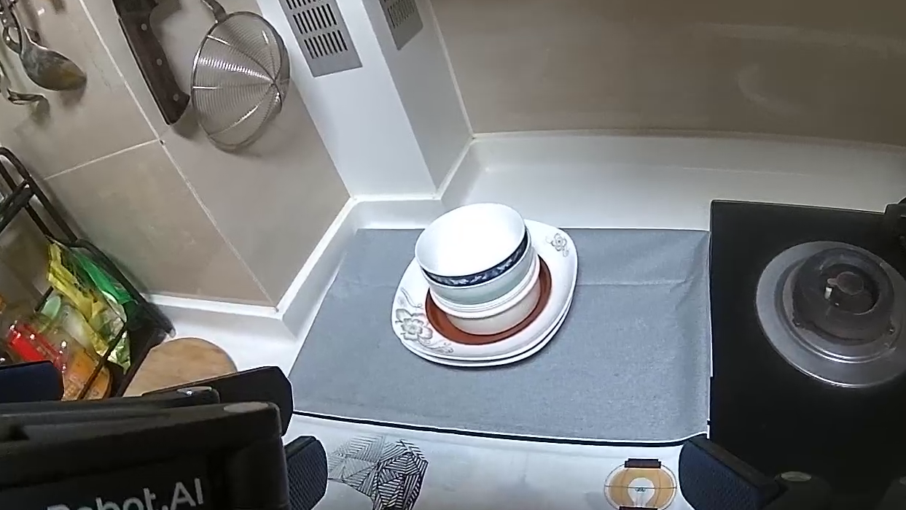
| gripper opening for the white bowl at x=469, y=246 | 12.0 cm |
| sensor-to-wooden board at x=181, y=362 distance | 70.9 cm |
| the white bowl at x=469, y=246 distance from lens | 57.2 cm |
